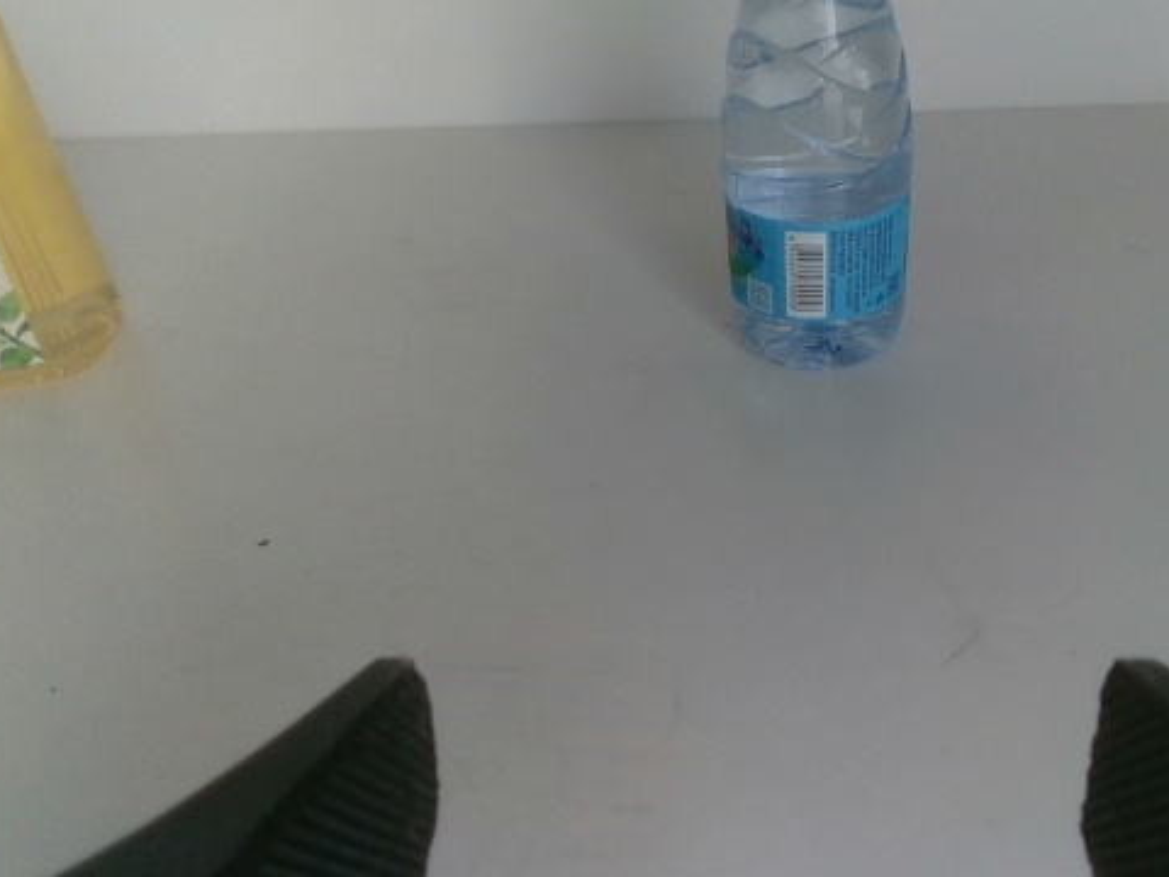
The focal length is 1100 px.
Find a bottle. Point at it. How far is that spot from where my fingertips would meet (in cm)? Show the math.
Where the fingertips would meet: pixel (758, 740), depth ≈ 11.9 cm
Bottle: pixel (20, 293), depth ≈ 41.1 cm
Ahead = object depth - fingertip depth = 41.1 - 11.9 = 29.2 cm
Right of the fingertips ≈ -25.6 cm
Down from the fingertips ≈ -8.8 cm
Straight-line distance = √(ahead² + right² + down²) = √(29.2² + (-25.6)² + (-8.8)²) = 39.8 cm
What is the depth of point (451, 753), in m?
0.277
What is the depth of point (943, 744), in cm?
27.2
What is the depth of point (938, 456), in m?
0.366
